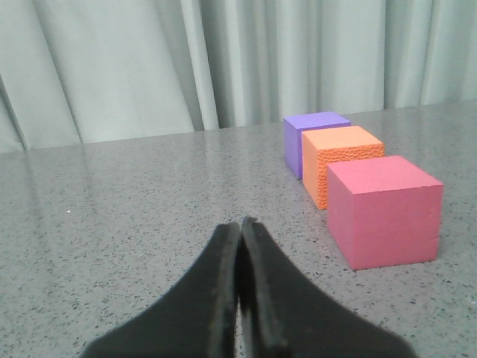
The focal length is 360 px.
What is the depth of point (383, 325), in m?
0.209
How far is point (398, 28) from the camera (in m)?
0.651
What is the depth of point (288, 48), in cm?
63.9
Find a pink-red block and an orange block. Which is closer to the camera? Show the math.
Pink-red block: pixel (384, 201), depth: about 24.0 cm
Orange block: pixel (343, 143), depth: about 33.2 cm
Depths: 24.0 < 33.2
Closer: pink-red block
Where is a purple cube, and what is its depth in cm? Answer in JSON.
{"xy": [295, 124], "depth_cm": 41.1}
